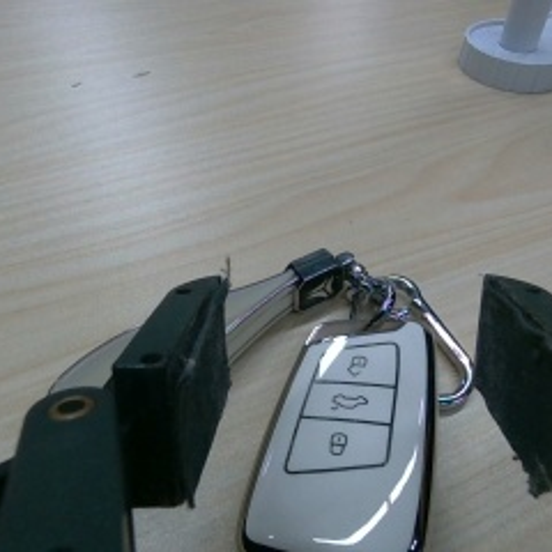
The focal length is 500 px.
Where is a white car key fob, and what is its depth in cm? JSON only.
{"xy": [341, 479], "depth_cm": 10.4}
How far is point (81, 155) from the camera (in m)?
0.209
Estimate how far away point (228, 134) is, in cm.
22.5
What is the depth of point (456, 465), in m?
0.128
